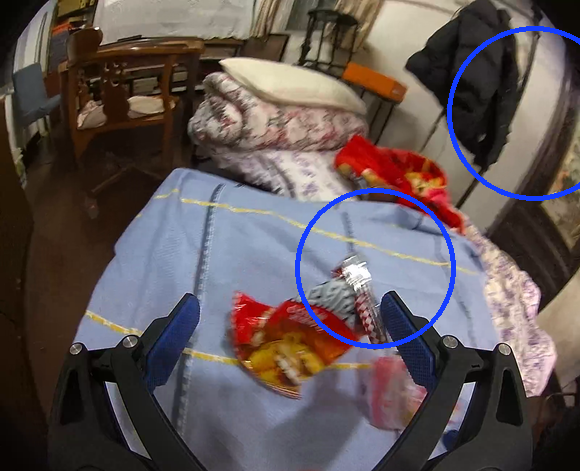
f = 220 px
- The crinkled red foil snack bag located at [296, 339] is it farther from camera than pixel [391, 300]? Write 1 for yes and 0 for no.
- 1
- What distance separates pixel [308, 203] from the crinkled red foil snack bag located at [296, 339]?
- Approximately 196 millimeters.
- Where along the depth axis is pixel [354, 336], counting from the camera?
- I'd say 112 millimeters.
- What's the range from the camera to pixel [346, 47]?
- It's roughly 1199 millimeters from the lens.
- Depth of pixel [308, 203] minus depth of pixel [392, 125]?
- Roughly -986 millimeters.
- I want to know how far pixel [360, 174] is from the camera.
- It's 687 millimeters away.
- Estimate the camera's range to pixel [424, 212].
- Somewhere near 586 millimeters.
